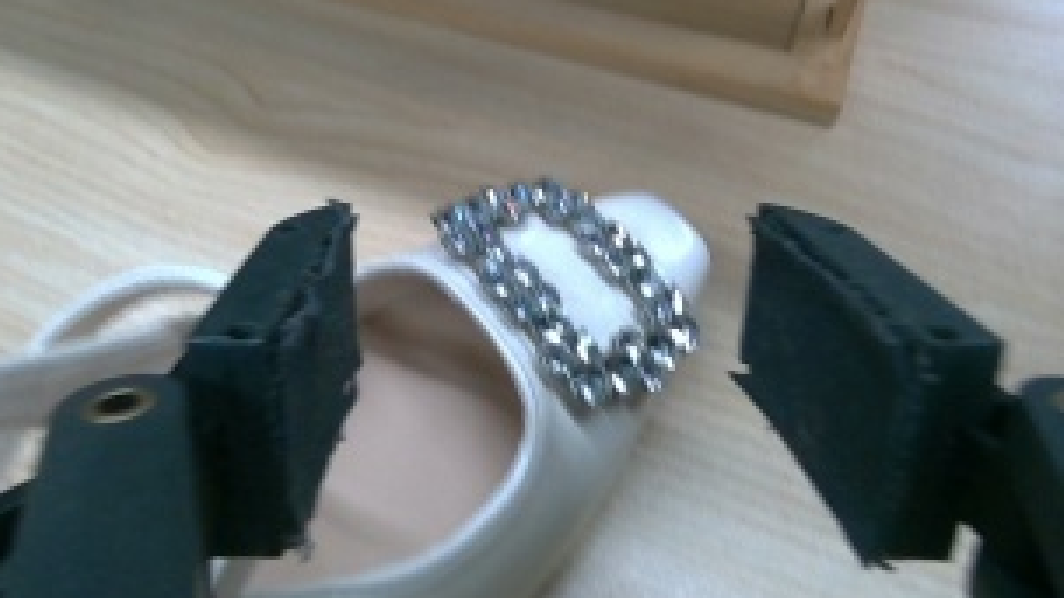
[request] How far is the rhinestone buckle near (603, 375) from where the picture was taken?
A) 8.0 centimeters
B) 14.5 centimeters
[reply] B) 14.5 centimeters
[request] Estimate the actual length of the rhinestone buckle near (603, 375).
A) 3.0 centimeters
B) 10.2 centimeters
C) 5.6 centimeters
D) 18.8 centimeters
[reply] C) 5.6 centimeters
